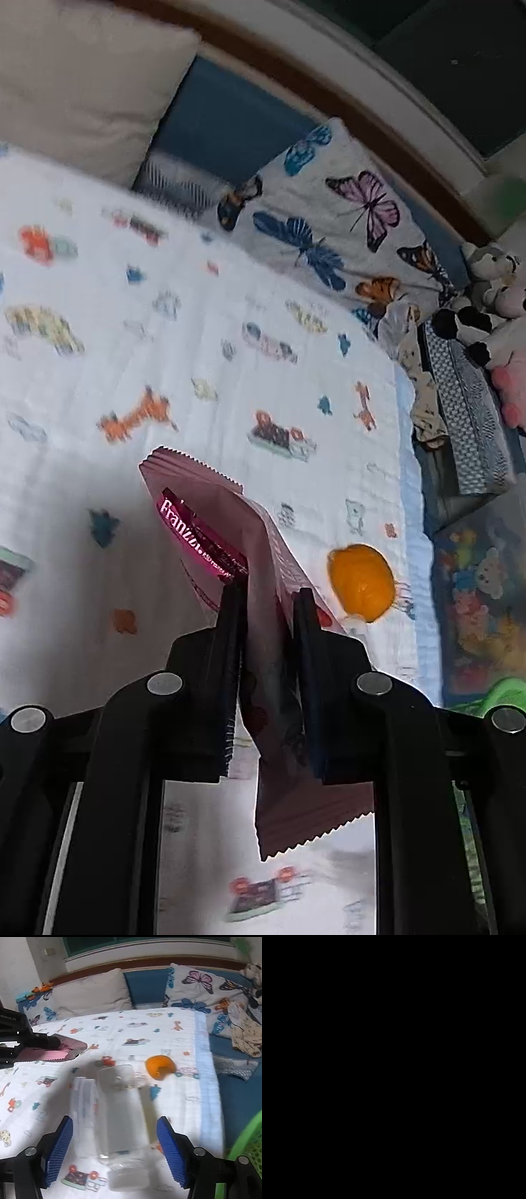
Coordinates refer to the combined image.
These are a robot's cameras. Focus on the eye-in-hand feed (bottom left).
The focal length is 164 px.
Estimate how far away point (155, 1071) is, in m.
0.245
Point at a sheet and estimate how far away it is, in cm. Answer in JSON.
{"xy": [139, 1031], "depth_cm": 38.7}
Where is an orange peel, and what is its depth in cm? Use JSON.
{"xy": [159, 1066], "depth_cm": 24.2}
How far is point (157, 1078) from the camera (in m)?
0.255
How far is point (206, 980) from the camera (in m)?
0.790
